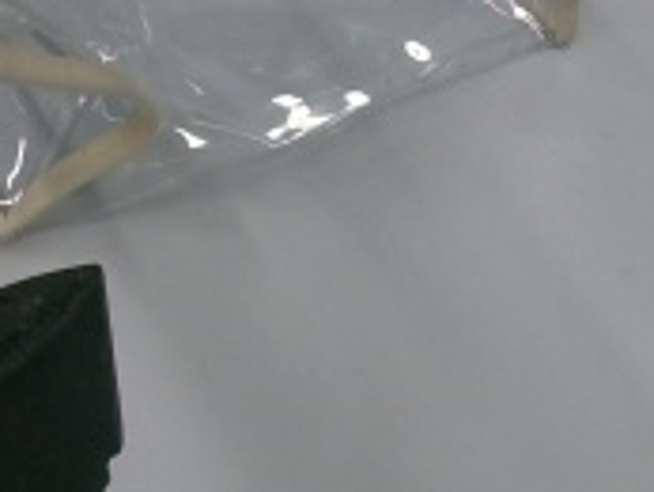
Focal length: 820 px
Operator: In this photo, does the bag @ [262, 39] lie less than 8in from the point the shot was taken from? True or false?
Robot: false
Operator: In this photo, does the spot at pixel [304, 47] lie less than 31in from the point the shot was taken from? True or false?
Robot: true
Operator: In this photo, does the spot at pixel [584, 141] lie less than 30in from the point the shot was taken from? True or false?
Robot: true
Operator: In this photo, does the spot at pixel [345, 399] lie less than 7in from the point the shot was taken from? True or false?
Robot: false
Operator: In this photo, does the spot at pixel [266, 327] lie less than 5in from the point the shot was taken from? True or false?
Robot: false
Operator: In this photo, does the spot at pixel [614, 334] lie less than 5in from the point the shot was taken from? True or false?
Robot: false
